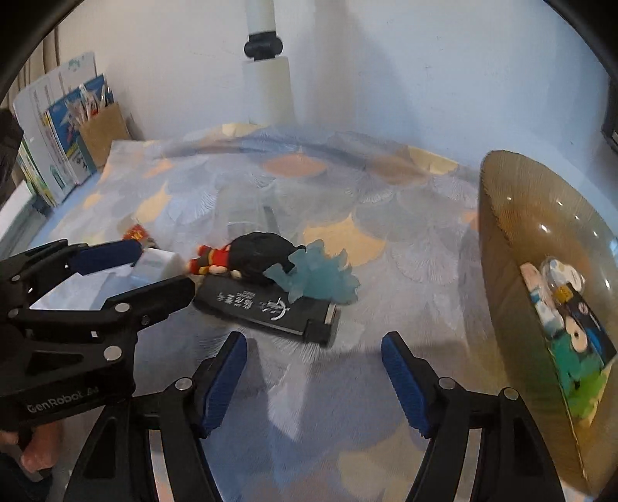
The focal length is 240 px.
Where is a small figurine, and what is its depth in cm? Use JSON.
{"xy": [254, 251], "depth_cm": 12.5}
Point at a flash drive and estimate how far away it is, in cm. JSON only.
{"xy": [262, 307], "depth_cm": 12.2}
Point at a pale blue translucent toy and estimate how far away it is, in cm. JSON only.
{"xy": [318, 276], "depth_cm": 12.2}
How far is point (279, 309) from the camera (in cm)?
12.1
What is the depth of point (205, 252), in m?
0.141
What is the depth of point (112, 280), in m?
0.149
